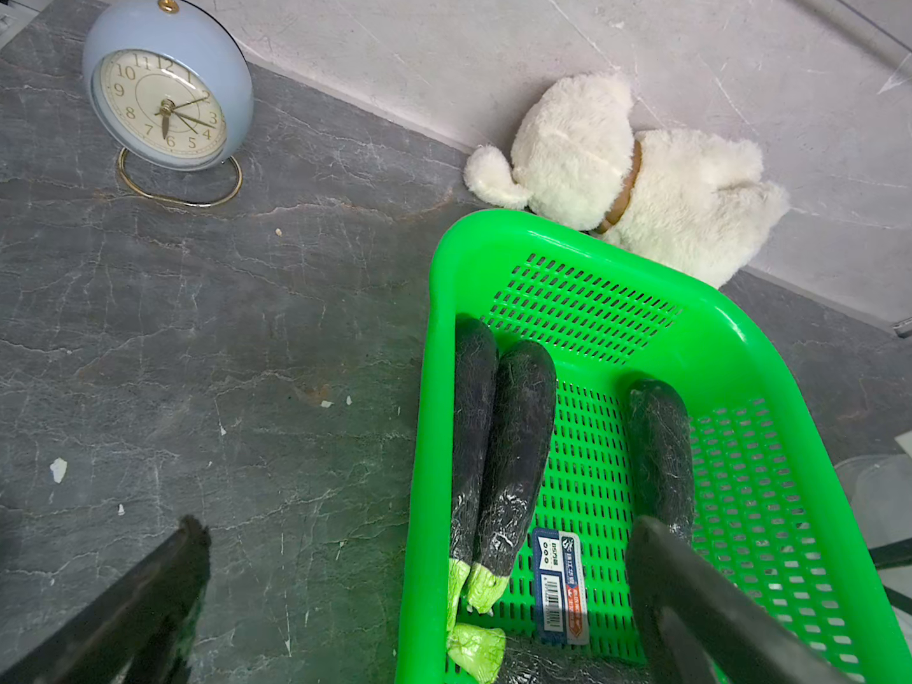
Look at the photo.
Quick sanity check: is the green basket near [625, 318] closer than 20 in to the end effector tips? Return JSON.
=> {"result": true}
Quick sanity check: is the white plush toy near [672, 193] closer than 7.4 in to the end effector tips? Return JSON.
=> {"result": false}
